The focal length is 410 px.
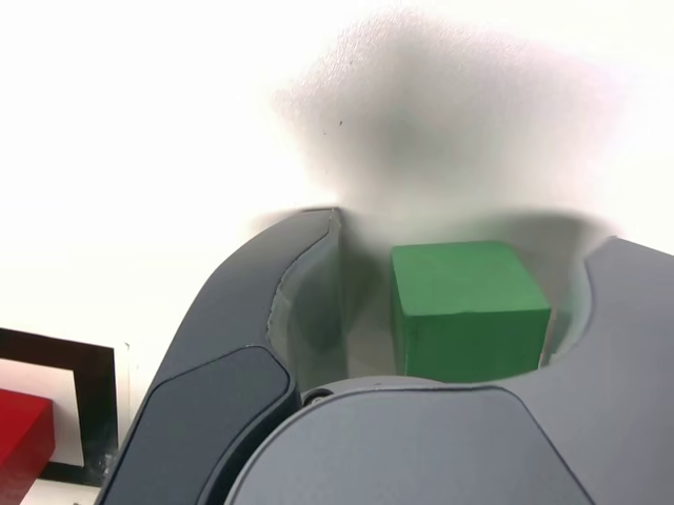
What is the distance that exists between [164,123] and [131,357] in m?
0.102

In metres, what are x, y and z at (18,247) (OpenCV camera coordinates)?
(-0.114, -0.002, 0.148)

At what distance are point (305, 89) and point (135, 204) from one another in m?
0.069

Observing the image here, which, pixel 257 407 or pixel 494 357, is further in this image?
pixel 494 357

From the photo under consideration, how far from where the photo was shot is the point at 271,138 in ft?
0.414

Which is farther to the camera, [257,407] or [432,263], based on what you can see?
[432,263]

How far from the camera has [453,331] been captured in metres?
0.112

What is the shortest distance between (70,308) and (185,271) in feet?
0.173

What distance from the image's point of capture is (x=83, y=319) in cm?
16.3

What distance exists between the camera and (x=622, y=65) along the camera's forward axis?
0.373 feet

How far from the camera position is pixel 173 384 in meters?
0.071

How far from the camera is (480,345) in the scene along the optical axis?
4.46 inches

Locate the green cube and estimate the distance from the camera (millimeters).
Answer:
[468,307], 112 millimeters

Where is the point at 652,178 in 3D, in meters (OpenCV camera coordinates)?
(0.101, -0.024, 0.129)

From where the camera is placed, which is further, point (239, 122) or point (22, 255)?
point (22, 255)

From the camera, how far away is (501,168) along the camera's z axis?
12.9 cm

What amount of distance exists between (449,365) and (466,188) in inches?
2.21

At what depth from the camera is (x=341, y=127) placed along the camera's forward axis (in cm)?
12.4
